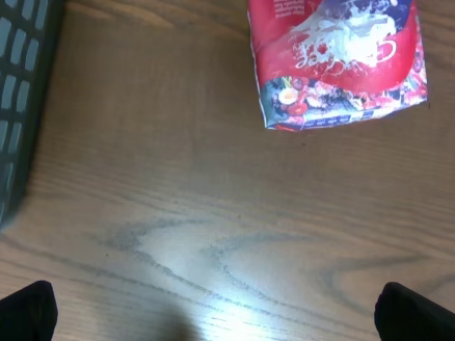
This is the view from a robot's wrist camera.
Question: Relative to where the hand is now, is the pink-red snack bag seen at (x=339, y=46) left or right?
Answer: For the pink-red snack bag seen at (x=339, y=46), it's right.

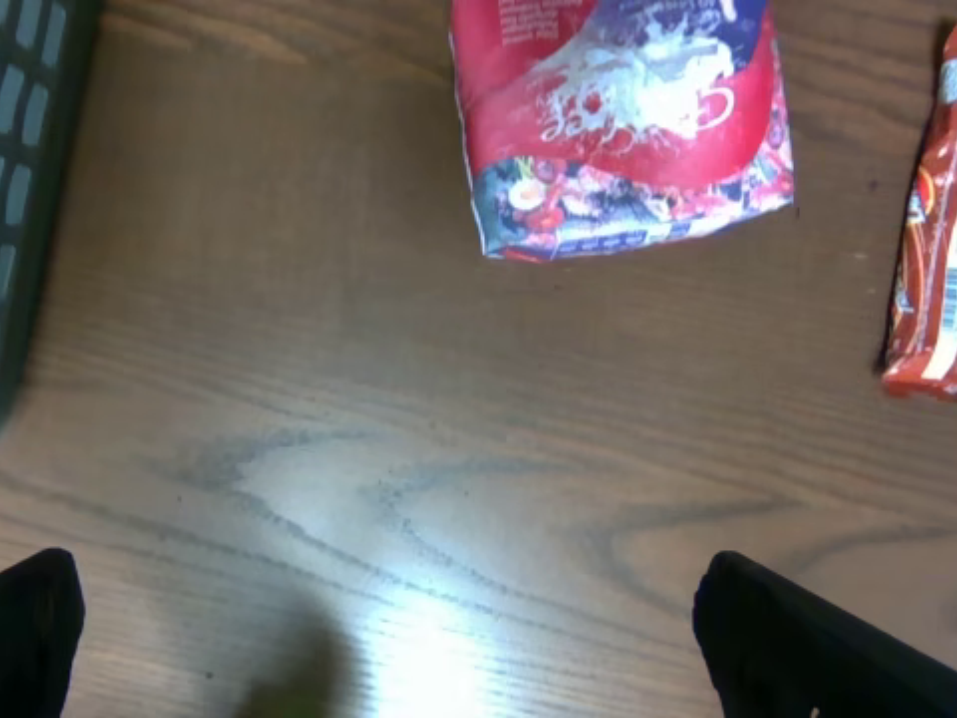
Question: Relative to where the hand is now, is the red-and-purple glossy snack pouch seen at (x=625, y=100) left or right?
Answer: For the red-and-purple glossy snack pouch seen at (x=625, y=100), it's right.

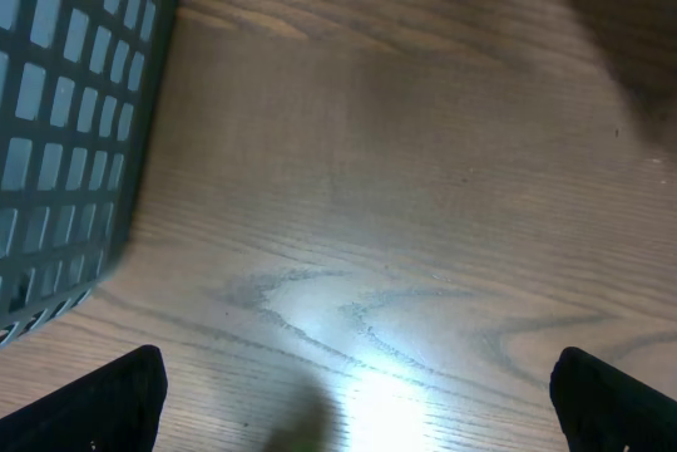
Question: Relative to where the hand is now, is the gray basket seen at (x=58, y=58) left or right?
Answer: For the gray basket seen at (x=58, y=58), it's left.

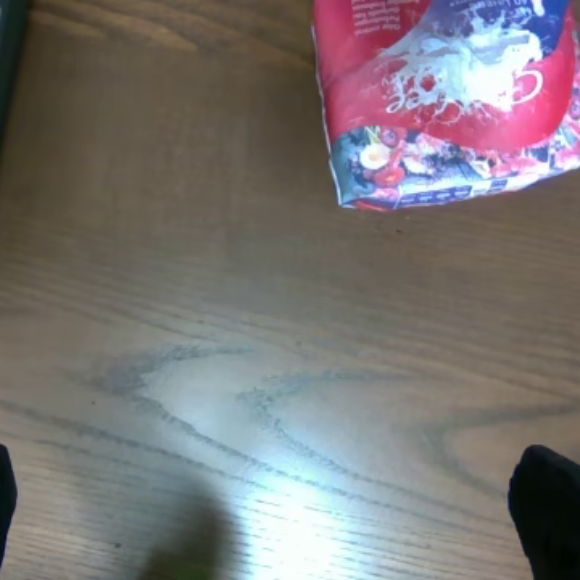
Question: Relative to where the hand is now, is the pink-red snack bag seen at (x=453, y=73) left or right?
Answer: For the pink-red snack bag seen at (x=453, y=73), it's right.

